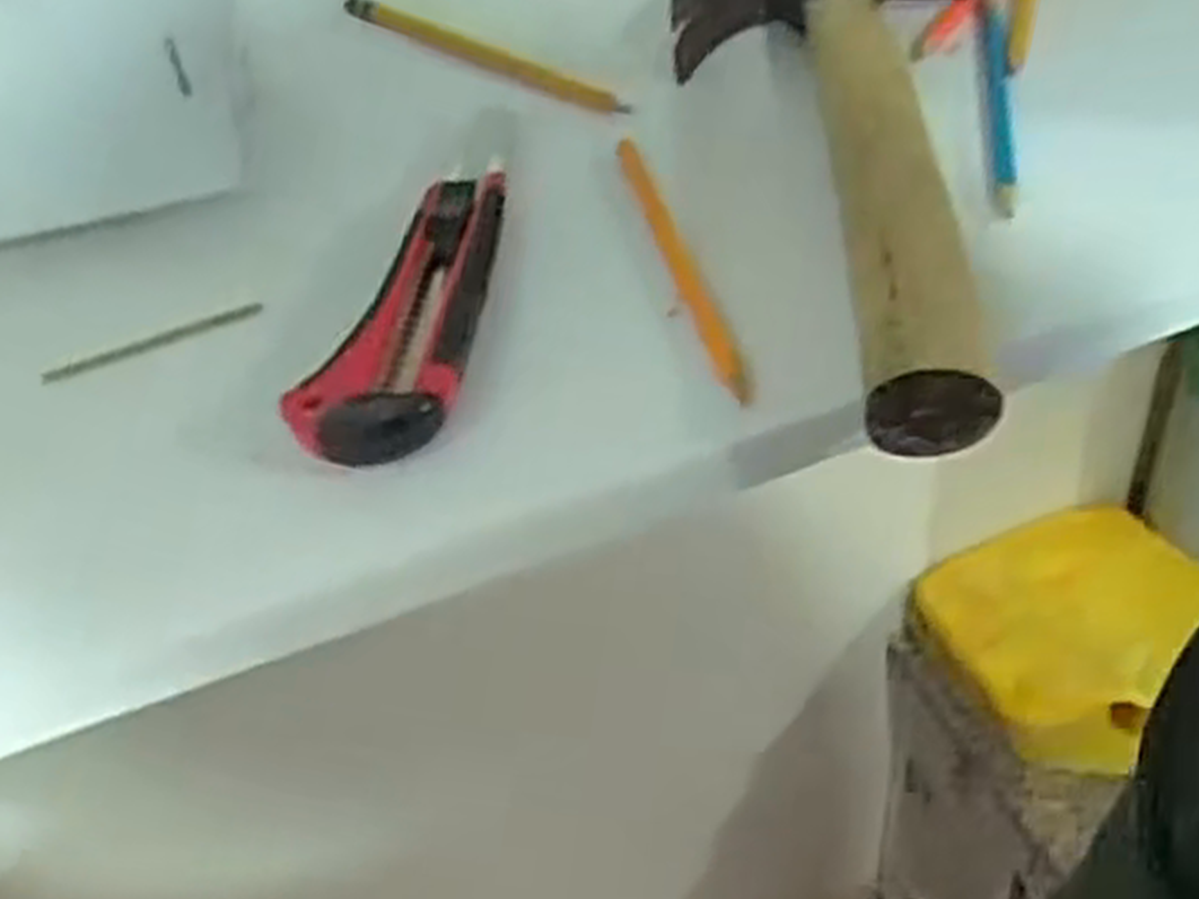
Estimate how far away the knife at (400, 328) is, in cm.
43.4
